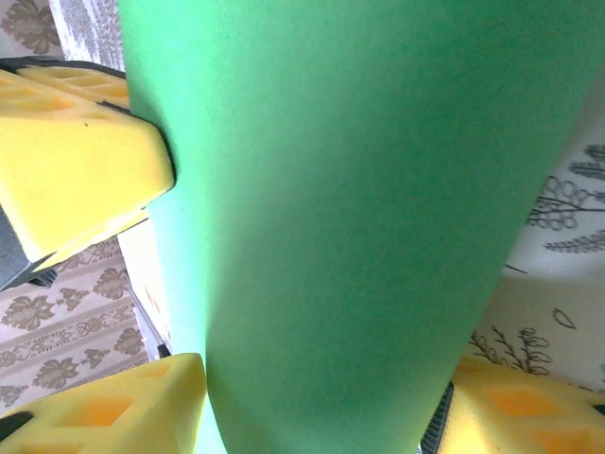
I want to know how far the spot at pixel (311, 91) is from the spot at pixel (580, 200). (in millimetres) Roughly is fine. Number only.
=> 49
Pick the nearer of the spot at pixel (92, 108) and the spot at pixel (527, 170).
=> spot at pixel (527, 170)
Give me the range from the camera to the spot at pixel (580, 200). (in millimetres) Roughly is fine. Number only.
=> 61
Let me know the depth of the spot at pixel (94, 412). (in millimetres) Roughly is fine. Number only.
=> 67
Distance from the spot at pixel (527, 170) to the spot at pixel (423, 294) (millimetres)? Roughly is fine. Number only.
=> 28
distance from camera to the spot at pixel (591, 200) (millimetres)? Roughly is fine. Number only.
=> 60
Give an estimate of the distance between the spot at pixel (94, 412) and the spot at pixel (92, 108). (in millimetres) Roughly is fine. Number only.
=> 65
